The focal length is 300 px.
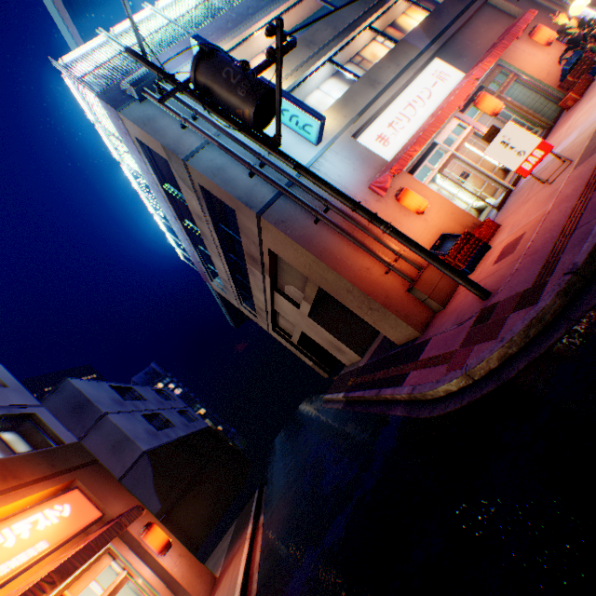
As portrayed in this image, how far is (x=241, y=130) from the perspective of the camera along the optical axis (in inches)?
235

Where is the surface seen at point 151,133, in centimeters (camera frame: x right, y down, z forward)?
(-469, -526, 953)

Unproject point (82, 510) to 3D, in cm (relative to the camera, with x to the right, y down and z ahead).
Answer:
(-603, 595, 834)

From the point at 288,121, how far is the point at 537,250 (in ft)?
26.6

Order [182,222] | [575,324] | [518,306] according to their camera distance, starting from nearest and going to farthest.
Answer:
[575,324] < [518,306] < [182,222]

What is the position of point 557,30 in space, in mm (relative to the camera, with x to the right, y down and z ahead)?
(10791, -11139, 12398)

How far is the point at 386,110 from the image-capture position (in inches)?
431

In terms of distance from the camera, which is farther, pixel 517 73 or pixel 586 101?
pixel 517 73

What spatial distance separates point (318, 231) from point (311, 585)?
7.74 meters

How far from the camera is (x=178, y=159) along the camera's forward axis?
9.48 m

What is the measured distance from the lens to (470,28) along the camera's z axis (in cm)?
1302

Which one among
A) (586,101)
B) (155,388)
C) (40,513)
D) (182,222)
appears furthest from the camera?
(155,388)

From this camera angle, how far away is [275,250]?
1011cm

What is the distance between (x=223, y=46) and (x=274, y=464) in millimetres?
20330

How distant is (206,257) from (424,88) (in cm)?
1487

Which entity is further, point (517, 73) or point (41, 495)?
point (517, 73)

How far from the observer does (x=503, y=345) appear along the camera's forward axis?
418 cm

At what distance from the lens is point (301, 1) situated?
12594 mm

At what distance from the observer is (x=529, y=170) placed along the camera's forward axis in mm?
7293

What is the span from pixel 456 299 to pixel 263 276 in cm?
807

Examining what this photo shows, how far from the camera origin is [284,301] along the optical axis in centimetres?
1519

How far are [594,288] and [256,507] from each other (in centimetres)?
1369

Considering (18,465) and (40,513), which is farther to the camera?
(18,465)
